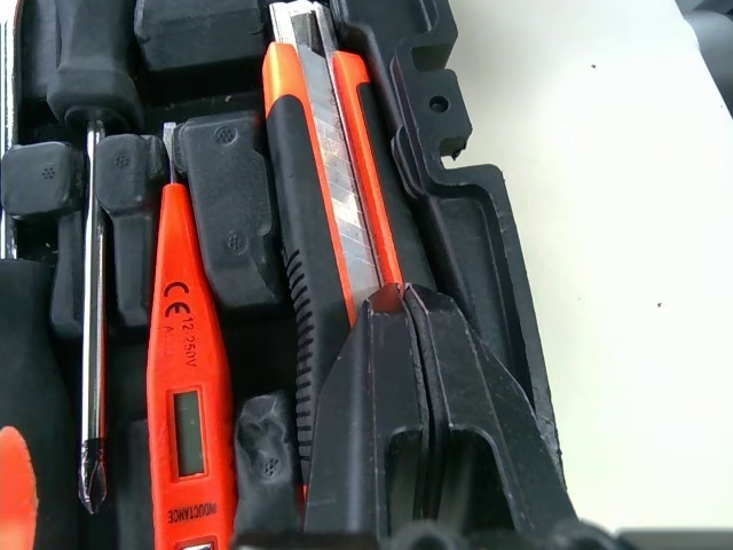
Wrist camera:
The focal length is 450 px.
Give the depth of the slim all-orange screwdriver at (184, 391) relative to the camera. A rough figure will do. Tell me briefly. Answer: Somewhere near 10 cm.
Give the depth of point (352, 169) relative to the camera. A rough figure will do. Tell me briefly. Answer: Somewhere near 11 cm.
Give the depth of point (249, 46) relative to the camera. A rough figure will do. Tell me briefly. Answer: Somewhere near 13 cm.
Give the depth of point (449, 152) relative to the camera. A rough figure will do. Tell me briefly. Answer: Somewhere near 11 cm.
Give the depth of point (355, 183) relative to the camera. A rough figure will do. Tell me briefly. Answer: Somewhere near 11 cm.
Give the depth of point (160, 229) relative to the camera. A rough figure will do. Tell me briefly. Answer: Somewhere near 11 cm.
